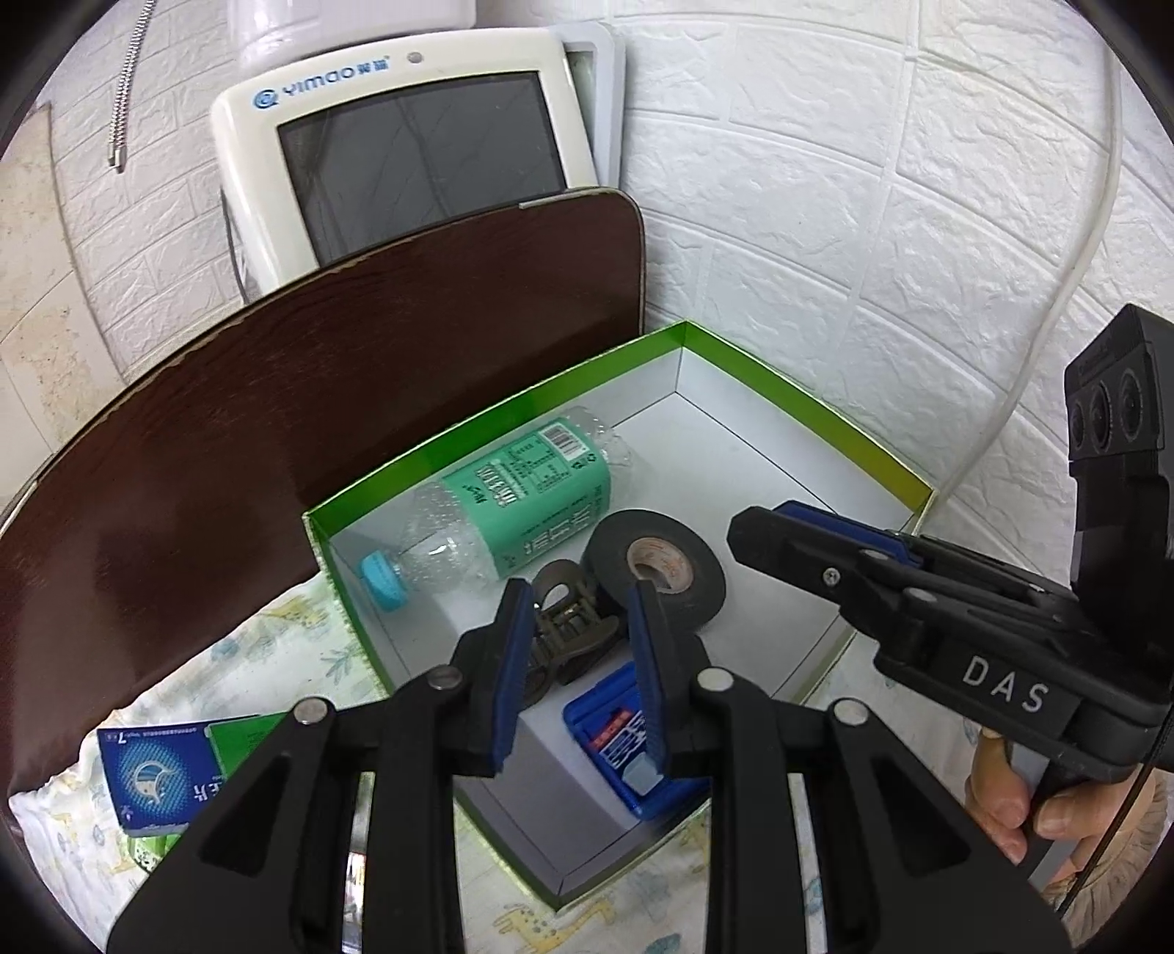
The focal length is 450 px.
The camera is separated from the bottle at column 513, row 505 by 209 millimetres.
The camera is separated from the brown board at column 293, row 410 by 168 millimetres.
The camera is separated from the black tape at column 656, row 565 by 215 millimetres.
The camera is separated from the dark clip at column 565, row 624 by 179 millimetres.
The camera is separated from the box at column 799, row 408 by 259 millimetres.
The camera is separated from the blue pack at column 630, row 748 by 140 millimetres.
